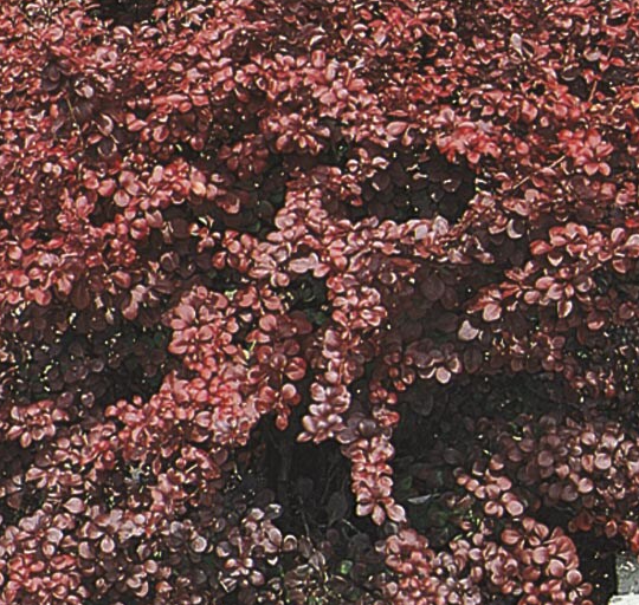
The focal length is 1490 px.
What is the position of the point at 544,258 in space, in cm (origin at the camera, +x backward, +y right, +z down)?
(-237, 36, -7)

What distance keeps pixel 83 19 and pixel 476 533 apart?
1140 millimetres

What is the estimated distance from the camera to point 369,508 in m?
2.31

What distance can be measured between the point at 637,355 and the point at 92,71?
3.73ft

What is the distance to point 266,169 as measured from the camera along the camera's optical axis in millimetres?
2678

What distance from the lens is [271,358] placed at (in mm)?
2419

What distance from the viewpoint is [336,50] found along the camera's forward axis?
2.55 m

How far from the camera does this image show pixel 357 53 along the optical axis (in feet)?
8.42

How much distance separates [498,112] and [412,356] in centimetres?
43

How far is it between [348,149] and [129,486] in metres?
0.71

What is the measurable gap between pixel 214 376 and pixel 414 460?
0.58m

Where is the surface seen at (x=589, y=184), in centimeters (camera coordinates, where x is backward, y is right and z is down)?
(-235, 42, -18)

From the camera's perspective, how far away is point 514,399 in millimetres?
2817

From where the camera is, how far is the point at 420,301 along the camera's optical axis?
2.45m

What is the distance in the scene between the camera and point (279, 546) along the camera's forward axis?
2.54 metres

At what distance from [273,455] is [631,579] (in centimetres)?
71

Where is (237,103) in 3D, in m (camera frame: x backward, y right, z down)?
(-2.55, -0.14, -0.34)

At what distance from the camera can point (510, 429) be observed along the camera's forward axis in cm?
269
